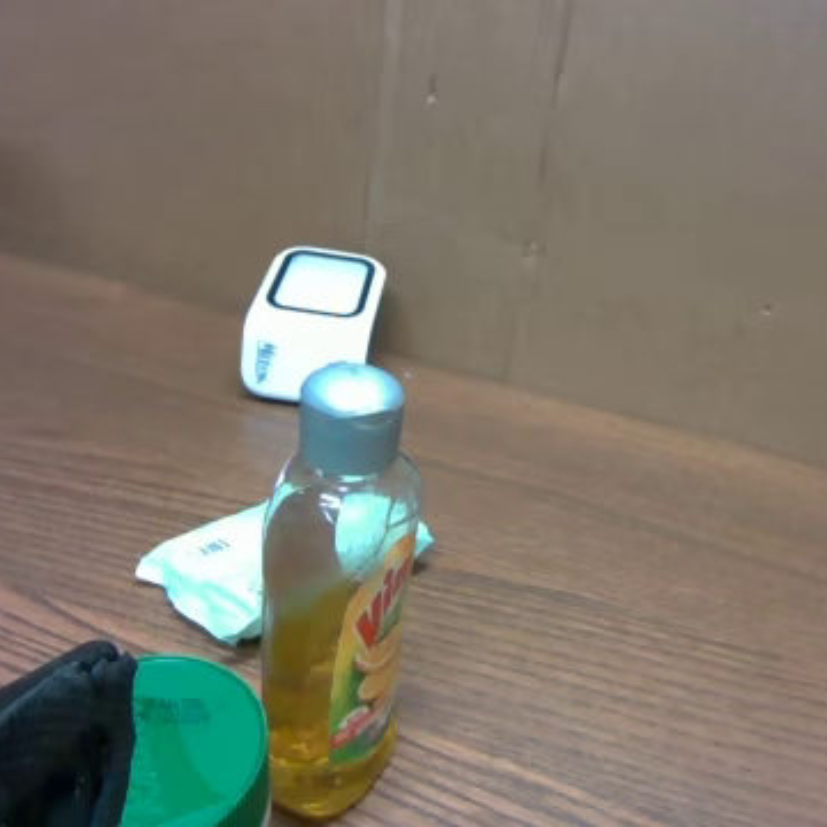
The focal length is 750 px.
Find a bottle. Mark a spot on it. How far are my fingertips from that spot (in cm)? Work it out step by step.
Where the fingertips would meet: pixel (522, 683), depth ≈ 9.5 cm
Bottle: pixel (343, 504), depth ≈ 22.4 cm
Forward = object depth − fingertip depth = 22.4 − 9.5 = 12.9 cm
Right of the fingertips ≈ -5.4 cm
Down from the fingertips ≈ -0.6 cm
Distance = √(forward² + right² + down²) = √(12.9² + (-5.4)² + (-0.6)²) = 14.0 cm
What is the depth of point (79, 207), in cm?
72.8
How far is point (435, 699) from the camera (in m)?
0.328
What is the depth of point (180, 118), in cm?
66.1
